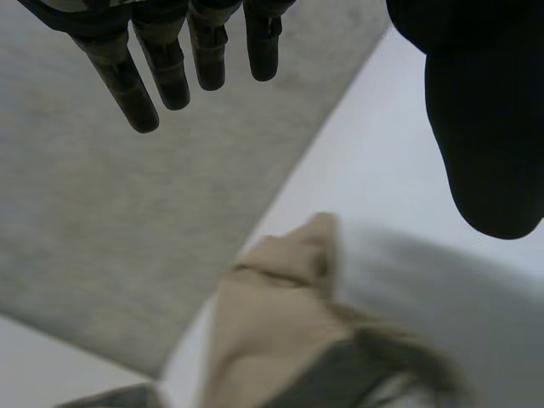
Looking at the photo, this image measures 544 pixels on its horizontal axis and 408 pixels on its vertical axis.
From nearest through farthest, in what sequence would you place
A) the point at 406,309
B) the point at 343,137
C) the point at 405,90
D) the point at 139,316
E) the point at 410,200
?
the point at 406,309, the point at 410,200, the point at 405,90, the point at 343,137, the point at 139,316

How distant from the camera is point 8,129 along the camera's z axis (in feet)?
1.654

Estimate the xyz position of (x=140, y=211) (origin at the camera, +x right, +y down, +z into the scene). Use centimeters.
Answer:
(-22.8, 0.8, 57.4)

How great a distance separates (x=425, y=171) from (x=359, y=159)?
0.434 ft

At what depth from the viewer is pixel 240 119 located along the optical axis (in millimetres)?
600

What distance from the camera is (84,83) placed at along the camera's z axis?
1.719 ft

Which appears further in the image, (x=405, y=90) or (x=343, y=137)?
(x=343, y=137)

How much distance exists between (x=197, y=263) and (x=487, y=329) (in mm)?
505

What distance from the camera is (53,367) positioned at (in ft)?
1.623

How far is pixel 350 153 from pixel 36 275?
53.5cm

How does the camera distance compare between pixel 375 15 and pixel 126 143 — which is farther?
pixel 375 15

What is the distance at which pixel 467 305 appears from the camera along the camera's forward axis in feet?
0.641

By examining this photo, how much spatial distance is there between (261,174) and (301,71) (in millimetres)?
206

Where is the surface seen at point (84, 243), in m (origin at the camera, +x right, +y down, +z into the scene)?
(-0.315, 0.061, 0.555)

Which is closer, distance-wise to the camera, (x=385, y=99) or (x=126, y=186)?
(x=385, y=99)

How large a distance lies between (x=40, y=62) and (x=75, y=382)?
0.486 m

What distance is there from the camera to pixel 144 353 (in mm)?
608

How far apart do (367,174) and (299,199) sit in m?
0.155

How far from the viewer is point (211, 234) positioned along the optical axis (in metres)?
0.613

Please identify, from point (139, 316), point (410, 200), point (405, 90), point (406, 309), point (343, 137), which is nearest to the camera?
point (406, 309)

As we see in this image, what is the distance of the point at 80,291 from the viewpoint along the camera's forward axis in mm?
564

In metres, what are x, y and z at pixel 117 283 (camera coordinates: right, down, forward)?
(-0.271, 0.134, 0.579)

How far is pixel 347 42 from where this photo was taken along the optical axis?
0.637 m
